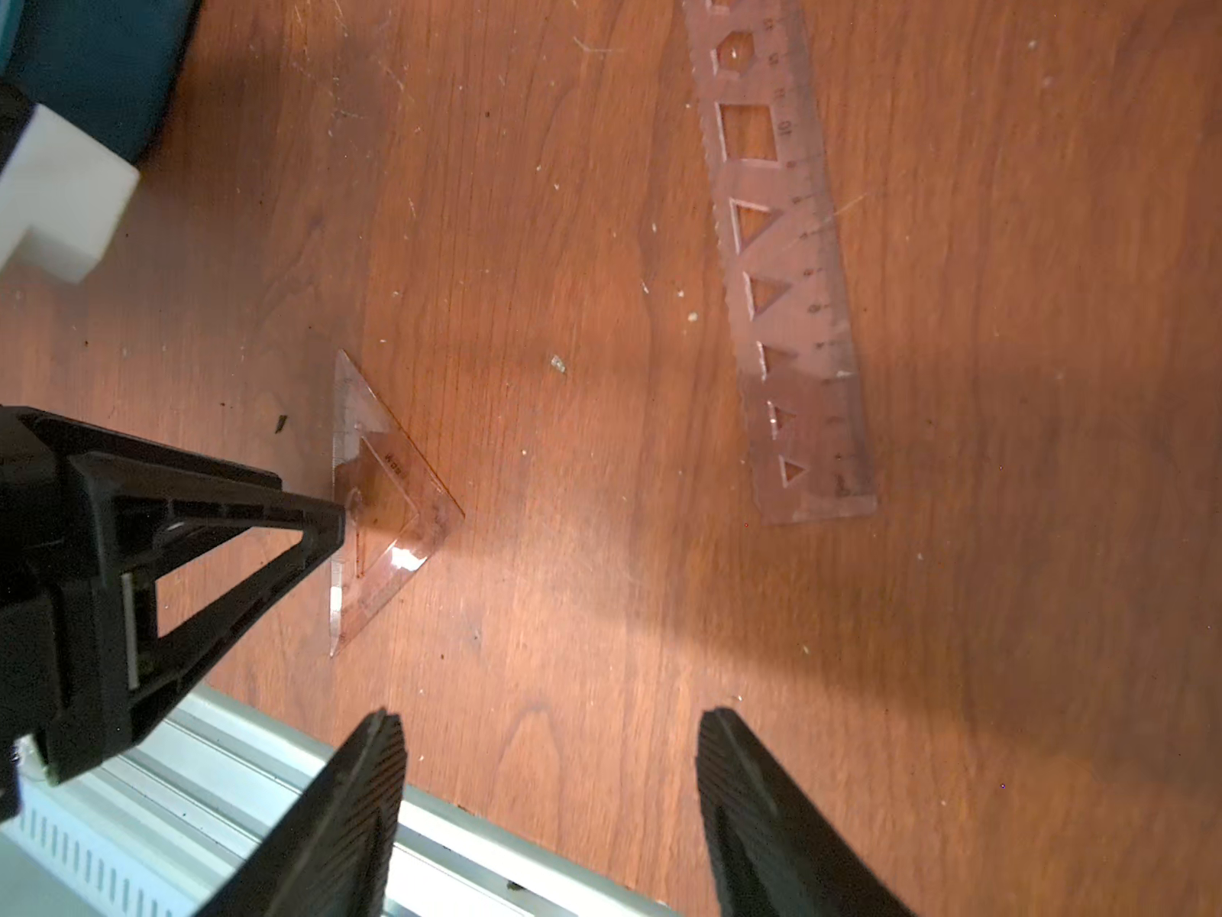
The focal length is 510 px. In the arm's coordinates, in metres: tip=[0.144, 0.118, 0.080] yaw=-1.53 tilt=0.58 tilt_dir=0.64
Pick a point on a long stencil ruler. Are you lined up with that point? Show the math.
Long stencil ruler: at (748, 36)
Spot straight below the gripper: (643, 624)
Error right in the image ≈ 0.031 m
Error up in the image ≈ 0.168 m
Image right, in the arm's axes = (cos(yaw), sin(yaw)) = (cos(-1.53), sin(-1.53)) = (0.041, -0.999)
Image up, in the arm's axes = (-sin(yaw), cos(yaw)) = (0.999, 0.041)
Move = error right × image right + error up × image up = 0.031 × (0.041, -0.999) + 0.168 × (0.999, 0.041) = (0.169, -0.024) m
Goal = tip + move = (0.144, 0.118) + (0.169, -0.024) = (0.313, 0.094) m
Distance to move = √(0.169² + (-0.024)²) = 0.171 m
Lined up (within 0.02 m)? 0.171 ≥ 0.02, so no
